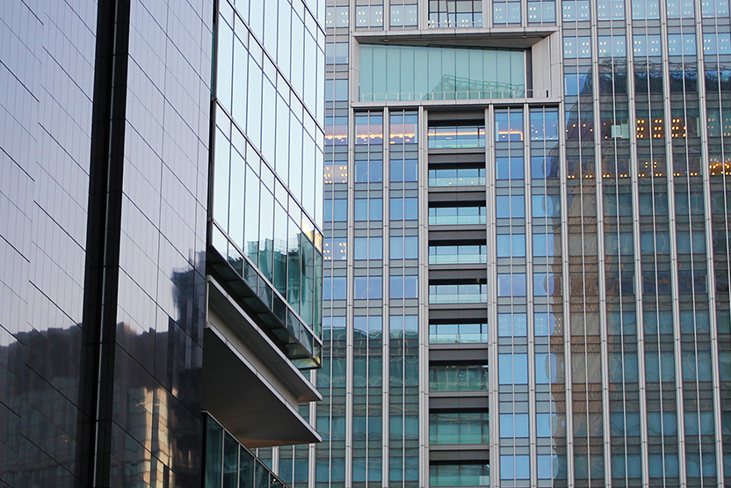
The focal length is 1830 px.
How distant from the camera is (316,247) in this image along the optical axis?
69987mm

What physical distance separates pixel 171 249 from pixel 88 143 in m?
5.68

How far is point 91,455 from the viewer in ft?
156

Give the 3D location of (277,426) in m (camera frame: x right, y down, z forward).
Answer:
(-3.39, 6.96, 70.08)

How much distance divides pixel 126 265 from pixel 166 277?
3.43 m

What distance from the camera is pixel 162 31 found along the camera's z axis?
54.1 m

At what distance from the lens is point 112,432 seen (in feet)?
157

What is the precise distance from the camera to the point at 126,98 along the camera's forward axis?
51046 millimetres

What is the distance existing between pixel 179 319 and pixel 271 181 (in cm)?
1245

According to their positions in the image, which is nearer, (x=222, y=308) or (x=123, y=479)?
(x=123, y=479)

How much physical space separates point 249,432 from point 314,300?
19.8 ft

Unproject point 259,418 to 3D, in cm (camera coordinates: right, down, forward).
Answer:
(-401, 657, 6912)

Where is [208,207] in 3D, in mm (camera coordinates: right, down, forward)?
(-5013, -1178, 58278)

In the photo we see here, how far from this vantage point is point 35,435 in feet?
145

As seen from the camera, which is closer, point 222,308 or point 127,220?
point 127,220

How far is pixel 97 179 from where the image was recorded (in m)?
50.0

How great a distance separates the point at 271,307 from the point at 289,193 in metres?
6.07

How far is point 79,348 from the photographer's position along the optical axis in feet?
156

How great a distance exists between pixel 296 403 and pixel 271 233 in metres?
9.01

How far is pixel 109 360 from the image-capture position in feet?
159
